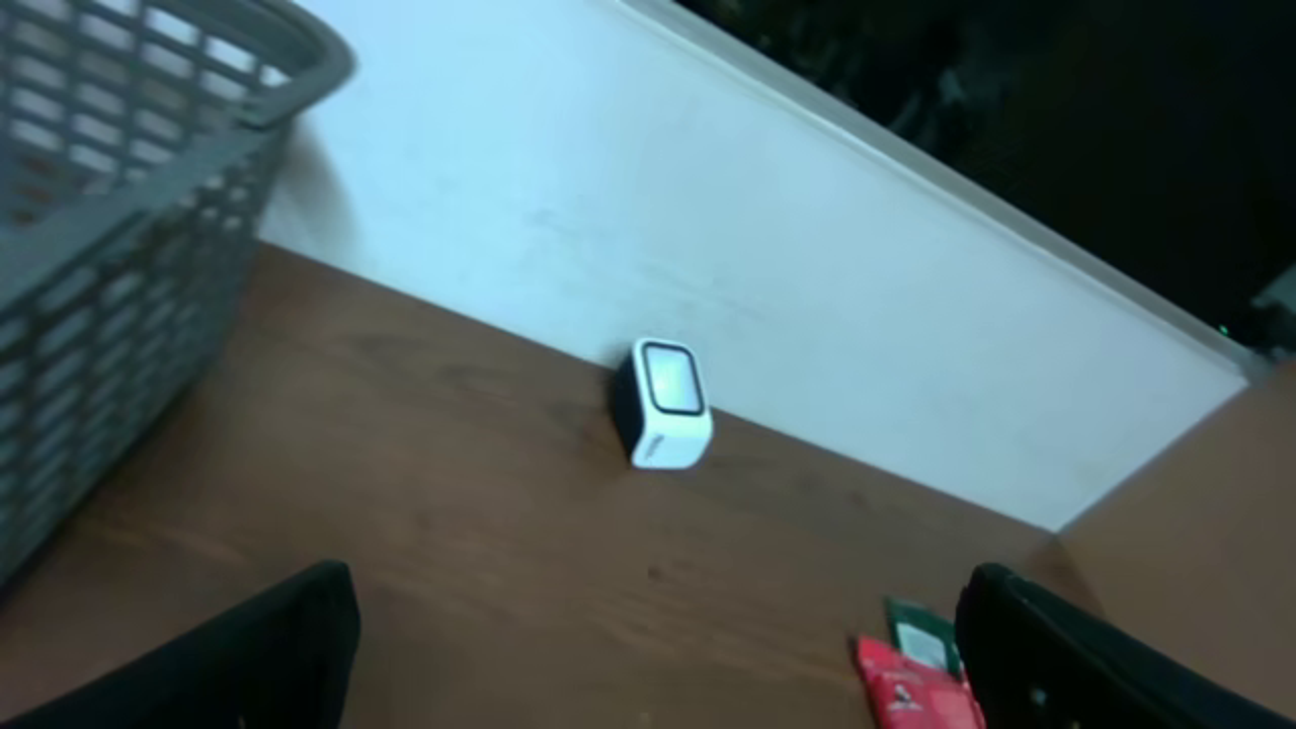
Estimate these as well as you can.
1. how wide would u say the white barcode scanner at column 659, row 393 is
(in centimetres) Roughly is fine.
10 cm.
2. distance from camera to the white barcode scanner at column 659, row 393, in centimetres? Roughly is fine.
68 cm.
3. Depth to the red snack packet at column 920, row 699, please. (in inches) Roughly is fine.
23 in.
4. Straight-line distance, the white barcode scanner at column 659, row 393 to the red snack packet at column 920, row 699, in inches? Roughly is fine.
15 in.
